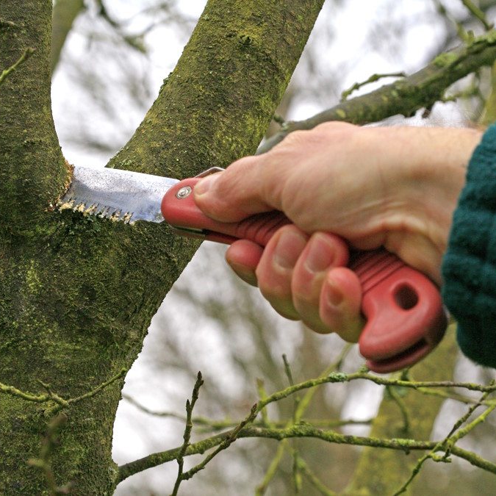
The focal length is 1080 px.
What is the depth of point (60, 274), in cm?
60.9
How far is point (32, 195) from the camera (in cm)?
60.3
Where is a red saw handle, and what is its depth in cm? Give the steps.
Location: (376, 270)
Edges: (167, 193), (442, 336)
Apparent span = √((442 - 167)² + (336 - 193)²) = 310 px
Real span ≈ 15.5 cm
Depth = focal length × real span / apparent span = 1080 × 15.5 / 310 = 54.0 cm
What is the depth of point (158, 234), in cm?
63.9
